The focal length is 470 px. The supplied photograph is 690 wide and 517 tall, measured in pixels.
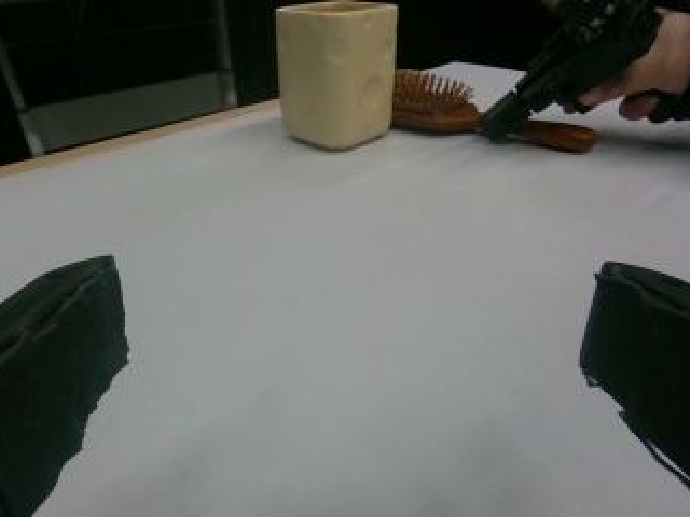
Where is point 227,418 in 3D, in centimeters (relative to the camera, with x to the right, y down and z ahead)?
(-4.5, 6.2, 17.7)

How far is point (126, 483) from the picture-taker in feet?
0.50

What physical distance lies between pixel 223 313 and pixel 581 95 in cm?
33.0

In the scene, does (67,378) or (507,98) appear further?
(507,98)

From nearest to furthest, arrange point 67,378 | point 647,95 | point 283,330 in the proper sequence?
point 67,378 < point 283,330 < point 647,95

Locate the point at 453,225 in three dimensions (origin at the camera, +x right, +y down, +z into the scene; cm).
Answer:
(6.9, -2.1, 30.5)

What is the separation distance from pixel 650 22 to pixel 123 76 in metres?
1.68

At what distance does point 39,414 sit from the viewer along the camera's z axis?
6.5cm

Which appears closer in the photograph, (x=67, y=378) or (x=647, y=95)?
(x=67, y=378)

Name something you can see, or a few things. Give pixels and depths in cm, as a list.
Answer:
- cup (337, 72): 37.3 cm

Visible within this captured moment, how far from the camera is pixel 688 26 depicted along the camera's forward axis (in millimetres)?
358

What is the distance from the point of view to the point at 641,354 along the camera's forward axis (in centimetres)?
8.2

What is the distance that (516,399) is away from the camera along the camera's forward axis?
18.8 centimetres

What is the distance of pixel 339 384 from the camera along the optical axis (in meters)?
0.19

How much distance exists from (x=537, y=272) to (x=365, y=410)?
0.442ft

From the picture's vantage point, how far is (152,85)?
64.95 inches

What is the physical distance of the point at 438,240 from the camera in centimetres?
29.0

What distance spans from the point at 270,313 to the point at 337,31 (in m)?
0.24
